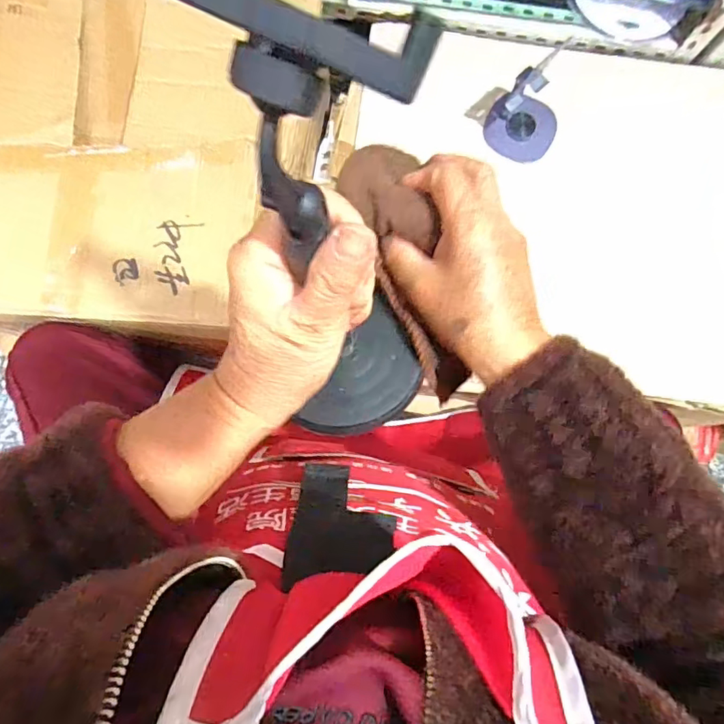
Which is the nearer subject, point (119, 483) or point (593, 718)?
point (593, 718)

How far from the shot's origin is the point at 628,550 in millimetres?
274

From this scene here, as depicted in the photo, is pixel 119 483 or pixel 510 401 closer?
pixel 119 483

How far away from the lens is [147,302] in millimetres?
551

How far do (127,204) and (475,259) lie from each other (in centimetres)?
43.2

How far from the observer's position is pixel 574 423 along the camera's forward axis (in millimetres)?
285

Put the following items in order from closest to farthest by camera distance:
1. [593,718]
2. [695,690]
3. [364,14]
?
[593,718] < [695,690] < [364,14]

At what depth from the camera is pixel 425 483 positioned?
404 mm

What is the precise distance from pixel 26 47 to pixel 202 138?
0.779ft

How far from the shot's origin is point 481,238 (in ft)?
0.980

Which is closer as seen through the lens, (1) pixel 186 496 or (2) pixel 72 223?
(1) pixel 186 496

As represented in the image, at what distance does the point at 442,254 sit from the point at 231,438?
158 millimetres

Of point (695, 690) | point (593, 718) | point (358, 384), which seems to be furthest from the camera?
point (358, 384)

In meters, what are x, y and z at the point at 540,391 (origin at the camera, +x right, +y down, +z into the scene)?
(0.097, 0.016, 0.289)

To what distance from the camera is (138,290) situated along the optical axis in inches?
21.75

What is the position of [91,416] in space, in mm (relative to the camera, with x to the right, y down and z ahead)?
(-142, 29, 280)

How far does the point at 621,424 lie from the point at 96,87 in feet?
2.170

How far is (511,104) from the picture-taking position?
594 mm

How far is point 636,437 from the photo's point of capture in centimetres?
28.3

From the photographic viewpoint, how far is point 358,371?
1.117ft

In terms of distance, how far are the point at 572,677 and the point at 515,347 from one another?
0.160 meters

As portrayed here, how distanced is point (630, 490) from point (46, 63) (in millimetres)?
728

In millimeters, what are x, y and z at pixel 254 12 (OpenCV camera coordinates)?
(-29, -93, 142)
